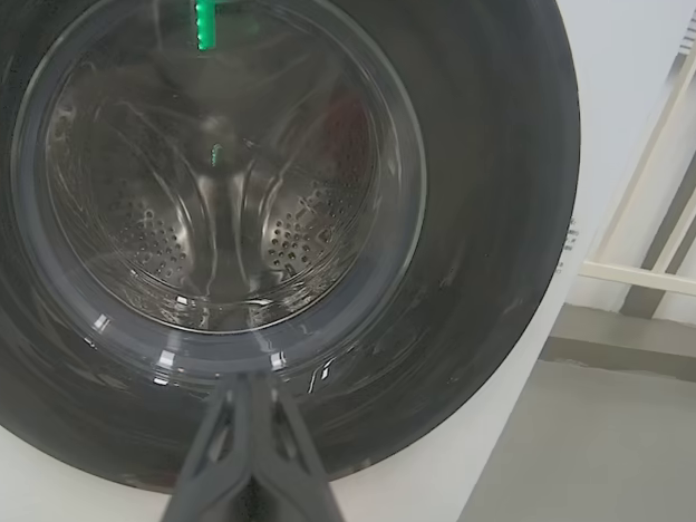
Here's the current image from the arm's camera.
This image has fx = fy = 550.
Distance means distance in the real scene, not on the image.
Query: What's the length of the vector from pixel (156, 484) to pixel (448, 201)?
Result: 318 mm
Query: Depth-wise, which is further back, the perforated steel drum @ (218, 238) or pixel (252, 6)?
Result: The perforated steel drum @ (218, 238)
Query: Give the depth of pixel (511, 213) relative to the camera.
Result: 393 mm
